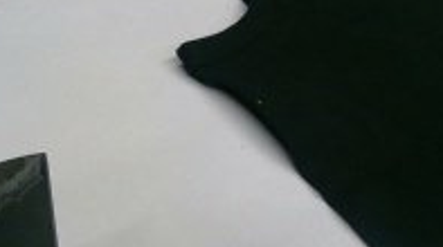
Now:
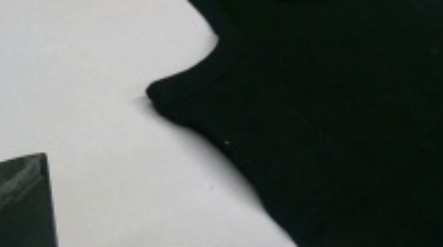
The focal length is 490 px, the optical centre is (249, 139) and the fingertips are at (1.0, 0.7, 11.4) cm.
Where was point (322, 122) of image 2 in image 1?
[353, 89]
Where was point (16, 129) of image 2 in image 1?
[48, 82]
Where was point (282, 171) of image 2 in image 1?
[313, 134]
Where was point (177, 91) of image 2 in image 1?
[207, 53]
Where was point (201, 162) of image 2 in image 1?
[231, 122]
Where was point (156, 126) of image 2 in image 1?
[186, 86]
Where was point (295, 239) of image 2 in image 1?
[327, 198]
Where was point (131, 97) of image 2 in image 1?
[162, 58]
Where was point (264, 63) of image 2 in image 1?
[293, 32]
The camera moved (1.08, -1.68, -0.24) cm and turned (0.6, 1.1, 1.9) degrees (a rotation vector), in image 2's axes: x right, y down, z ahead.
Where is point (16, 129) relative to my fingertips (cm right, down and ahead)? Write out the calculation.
In image 1: (48, 82)
Lens distortion: small
Without the rotation = (48, 82) rotated by (-0.6, -1.1, -1.9) degrees = (35, 94)
Parallax in y = 94 − 129 = -35 px
Pixels from centre = 94 − 139 = -45 px
Depth = (focal length × move down − pixels from centre × move ahead) / parallax = (490 × (-1.68) − (-45) × (-0.24)) / (-35) = (-823.2 − 10.8) / (-35) = -834 / (-35) = 23.8 cm
Right of the camera = (x − centre x) × depth / focal length = (16 − 249) × 23.8 / 490 = -11.3 cm
Down from the camera = (y − centre y) × depth / focal length = (129 − 139) × 23.8 / 490 = -0.5 cm
From the fingertips = (right, down, depth) − fingertips = (-11.3, -0.5, 23.8) − (1.0, 0.7, 11.4) = (-12.3, -1.2, 12.4) cm
Is that point where the fingertips would close? no
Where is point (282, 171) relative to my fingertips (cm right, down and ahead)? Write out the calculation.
In image 1: (313, 134)
Lens distortion: small
Without the rotation = (313, 134) rotated by (-0.6, -1.1, -1.9) degrees = (303, 137)
Parallax in y = 137 − 171 = -34 px
Pixels from centre = 137 − 139 = -2 px
Depth = (focal length × move down − pixels from centre × move ahead) / parallax = (490 × (-1.68) − (-2) × (-0.24)) / (-34) = (-823.2 − 0.48) / (-34) = -823.68 / (-34) = 24.2 cm
Right of the camera = (x − centre x) × depth / focal length = (282 − 249) × 24.2 / 490 = 1.6 cm
Down from the camera = (y − centre y) × depth / focal length = (171 − 139) × 24.2 / 490 = 1.6 cm
From the fingertips = (right, down, depth) − fingertips = (1.6, 1.6, 24.2) − (1.0, 0.7, 11.4) = (0.6, 0.9, 12.8) cm
Is that point where the fingertips would close? no
